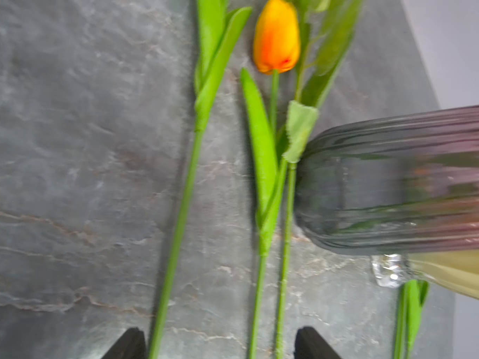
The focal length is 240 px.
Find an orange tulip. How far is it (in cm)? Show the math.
Position in the image: (277, 31)
Edge pixels: (254, 37), (299, 37)
Apparent size = 299 - 254 = 45 px
Physical size ≈ 3.0 cm
Distance from the camera = focal length × physical size / apparent size = 240 × 3.0 / 45 = 16.0 cm
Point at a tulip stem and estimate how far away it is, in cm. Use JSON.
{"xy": [275, 73], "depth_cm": 17.0}
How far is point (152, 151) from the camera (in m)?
0.133
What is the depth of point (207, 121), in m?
0.141
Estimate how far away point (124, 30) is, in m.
0.126
